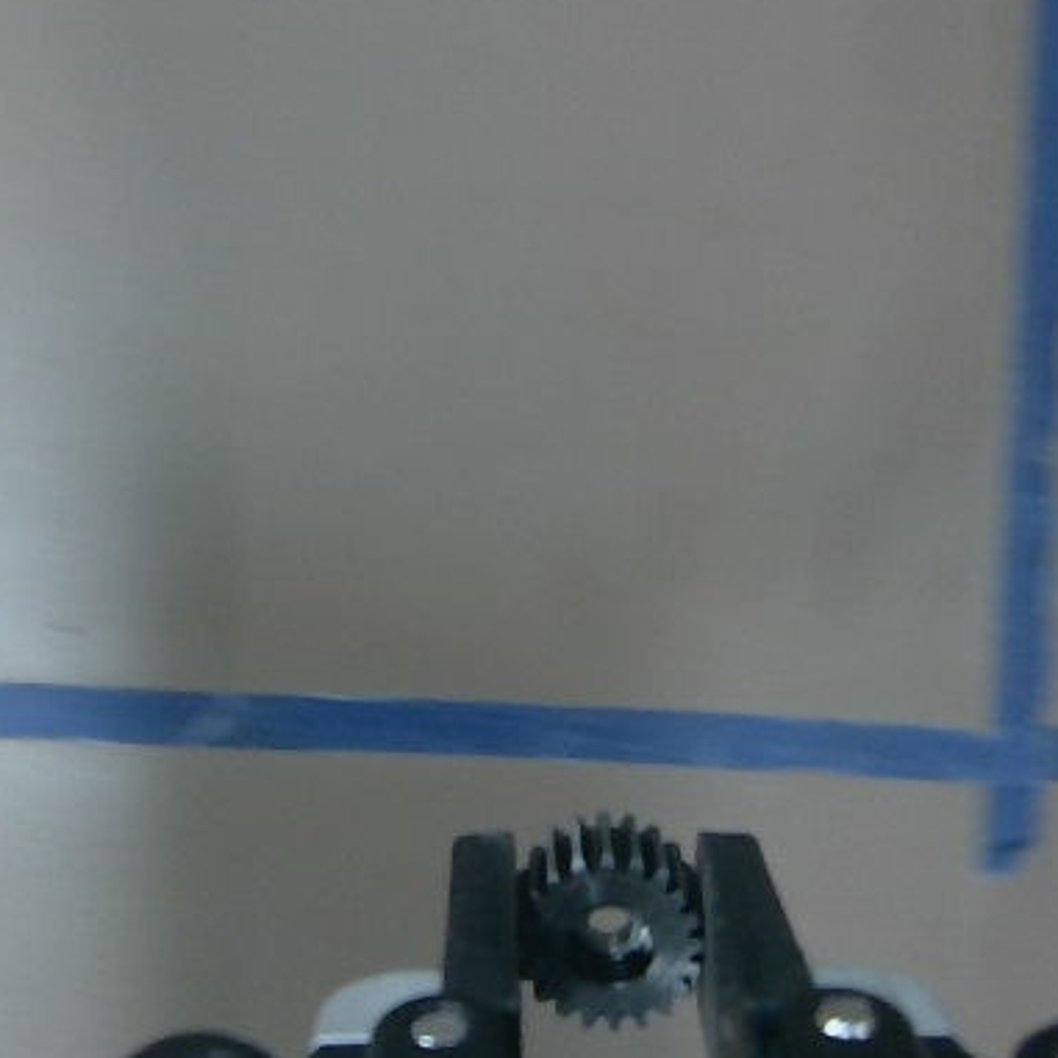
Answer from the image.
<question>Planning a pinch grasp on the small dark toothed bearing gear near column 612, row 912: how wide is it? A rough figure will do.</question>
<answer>2 cm</answer>
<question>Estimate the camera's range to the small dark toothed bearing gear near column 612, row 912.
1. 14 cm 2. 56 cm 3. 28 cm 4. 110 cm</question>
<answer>1. 14 cm</answer>
